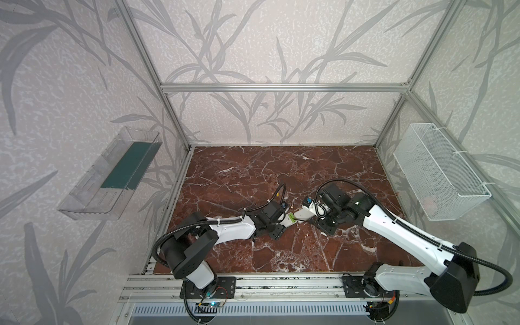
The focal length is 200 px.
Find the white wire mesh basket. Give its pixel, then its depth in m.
(443, 184), 0.651 m
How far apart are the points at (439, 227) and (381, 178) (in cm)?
34.2
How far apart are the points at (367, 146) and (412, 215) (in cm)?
46.4
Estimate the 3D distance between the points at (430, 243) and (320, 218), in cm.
31.3
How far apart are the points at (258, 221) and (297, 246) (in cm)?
28.8
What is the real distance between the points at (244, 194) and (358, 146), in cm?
78.0
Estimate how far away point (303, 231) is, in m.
0.91
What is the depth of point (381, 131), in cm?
120.2
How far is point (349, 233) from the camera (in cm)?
89.6
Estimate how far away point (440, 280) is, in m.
0.42
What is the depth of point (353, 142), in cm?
129.8
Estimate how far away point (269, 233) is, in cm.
81.7
